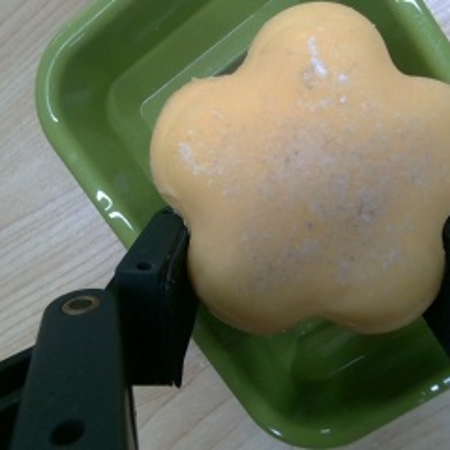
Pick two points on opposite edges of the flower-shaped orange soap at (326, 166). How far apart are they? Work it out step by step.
Physical span ≈ 5.8 cm
Edge pixels: (213, 312), (400, 72)
Span in pixels = √((400 − 213)² + (312 − 72)²) = 304 px
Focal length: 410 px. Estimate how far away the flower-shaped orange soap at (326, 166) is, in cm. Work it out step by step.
Depth = focal length × physical span ÷ span in pixels = 410 × 5.8 ÷ 304 = 7.8 cm
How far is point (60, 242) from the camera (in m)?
0.145
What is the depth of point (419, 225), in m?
0.076
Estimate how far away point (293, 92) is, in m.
0.073
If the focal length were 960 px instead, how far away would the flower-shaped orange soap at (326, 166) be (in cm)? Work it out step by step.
Depth = focal length × physical span ÷ span in pixels = 960 × 5.8 ÷ 304 = 18.3 cm
